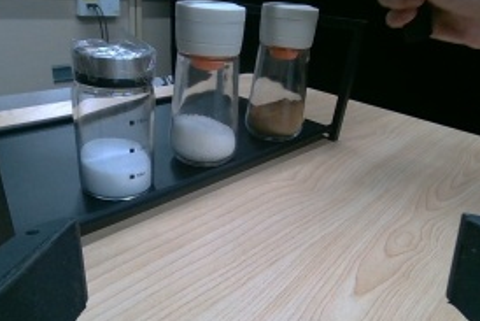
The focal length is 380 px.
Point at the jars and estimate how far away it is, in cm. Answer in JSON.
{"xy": [205, 81], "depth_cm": 34.7}
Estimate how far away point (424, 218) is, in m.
0.341
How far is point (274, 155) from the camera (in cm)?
41.6
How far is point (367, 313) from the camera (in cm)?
23.0
